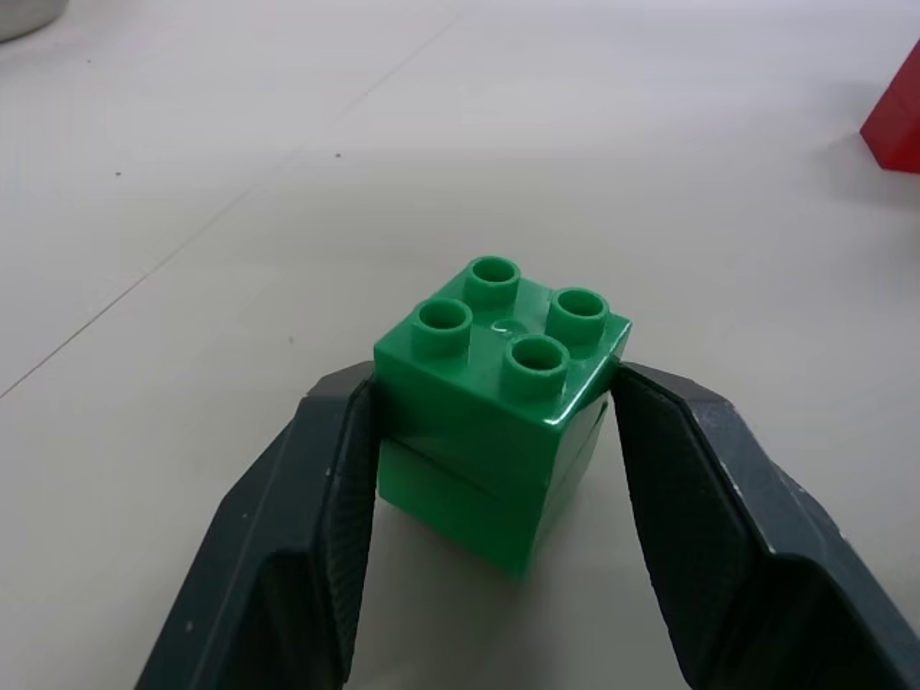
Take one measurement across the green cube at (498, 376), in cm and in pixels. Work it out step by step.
Actual size ≈ 4.8 cm
Edge pixels: (416, 517), (550, 288)
Apparent size = √((550 − 416)² + (517 − 288)²) = 265 px
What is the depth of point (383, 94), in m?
0.239
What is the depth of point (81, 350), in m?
0.140
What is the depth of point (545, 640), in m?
0.089
